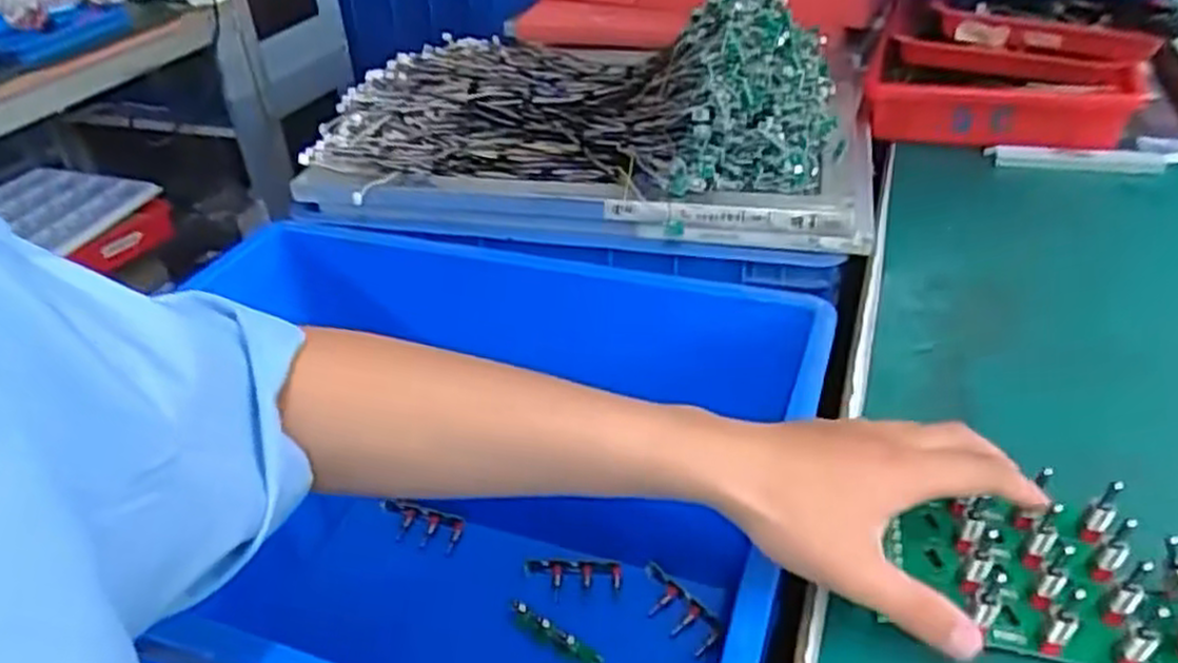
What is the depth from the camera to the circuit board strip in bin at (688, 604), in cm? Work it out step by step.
Opposite edges: (647, 570), (723, 637)
Physical span across the view: about 10.5 cm
Apparent span = sqrt((723 - 647)^2 + (637 - 570)^2) = 101 px
Focal length: about 810 px
Depth = focal length * physical span / apparent span = 810 * 10.5 / 101 = 84.2 cm
